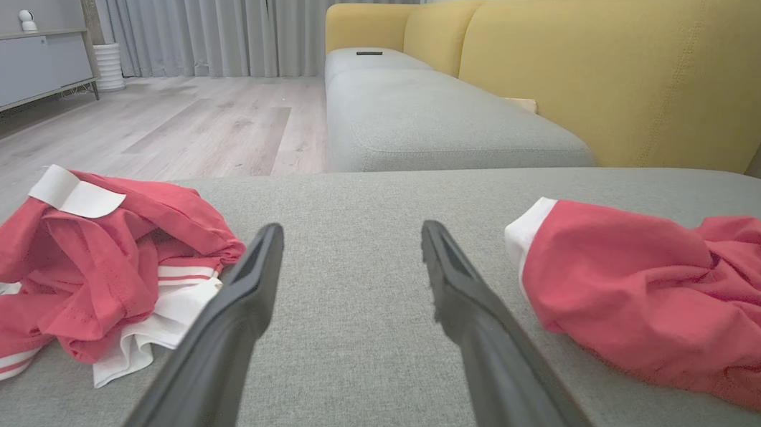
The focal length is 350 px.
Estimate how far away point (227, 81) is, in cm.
344.5
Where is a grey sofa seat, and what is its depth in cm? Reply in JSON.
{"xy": [354, 372], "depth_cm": 22.8}
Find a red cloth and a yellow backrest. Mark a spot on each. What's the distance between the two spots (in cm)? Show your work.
Red cloth: at (680, 299), depth ≈ 21.3 cm
Yellow backrest: at (651, 64), depth ≈ 68.5 cm
Gap across the image ≈ 52.8 cm
Depth gap = 68.5 - 21.3 = 47.2 cm
Distance = sqrt(gap across the image^2 + depth gap^2) = sqrt(52.8^2 + 47.2^2) = 70.8 cm
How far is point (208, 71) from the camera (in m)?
3.696
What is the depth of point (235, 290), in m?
0.078
